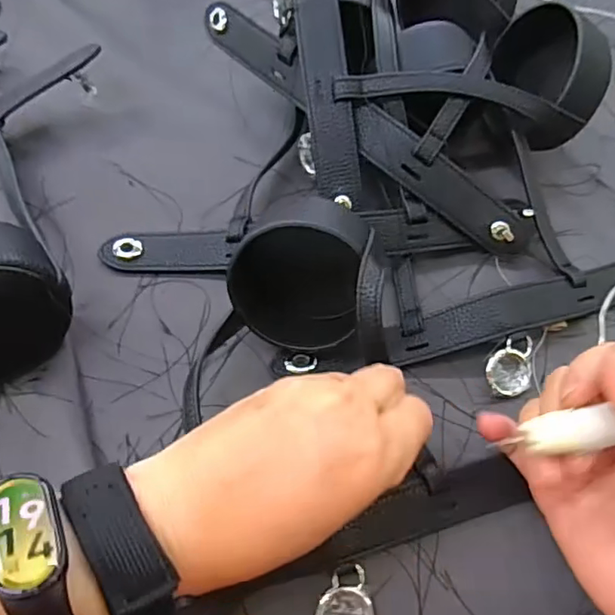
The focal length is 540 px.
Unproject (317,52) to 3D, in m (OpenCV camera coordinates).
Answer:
(0.006, -0.143, 0.343)

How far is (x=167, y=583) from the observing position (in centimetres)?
17.0

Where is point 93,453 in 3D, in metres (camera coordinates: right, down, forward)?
(-0.112, 0.078, 0.280)

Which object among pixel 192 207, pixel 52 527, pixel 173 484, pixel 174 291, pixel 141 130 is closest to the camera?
pixel 52 527

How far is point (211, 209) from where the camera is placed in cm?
37.3

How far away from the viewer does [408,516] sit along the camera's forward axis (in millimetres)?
254

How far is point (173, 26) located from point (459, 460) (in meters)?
0.40

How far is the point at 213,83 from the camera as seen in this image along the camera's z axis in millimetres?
439

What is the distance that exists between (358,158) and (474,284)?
10.4 centimetres

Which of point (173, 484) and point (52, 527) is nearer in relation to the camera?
point (52, 527)

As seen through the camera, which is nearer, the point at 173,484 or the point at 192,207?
the point at 173,484

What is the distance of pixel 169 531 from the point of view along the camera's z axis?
18.1 cm

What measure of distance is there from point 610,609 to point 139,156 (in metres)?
0.38

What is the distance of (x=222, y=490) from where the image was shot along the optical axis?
19.1 centimetres

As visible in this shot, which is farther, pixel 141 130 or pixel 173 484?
pixel 141 130

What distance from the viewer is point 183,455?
0.20m

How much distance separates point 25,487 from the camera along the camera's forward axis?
178 mm

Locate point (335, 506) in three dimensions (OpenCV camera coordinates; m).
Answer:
(0.010, 0.075, 0.194)

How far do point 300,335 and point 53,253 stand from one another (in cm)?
16.6

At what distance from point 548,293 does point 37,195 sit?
32.6 centimetres

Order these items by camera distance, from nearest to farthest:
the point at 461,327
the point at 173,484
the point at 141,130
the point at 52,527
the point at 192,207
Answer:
the point at 52,527 < the point at 173,484 < the point at 461,327 < the point at 192,207 < the point at 141,130

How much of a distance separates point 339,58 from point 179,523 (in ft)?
0.90

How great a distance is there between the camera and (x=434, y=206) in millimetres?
339
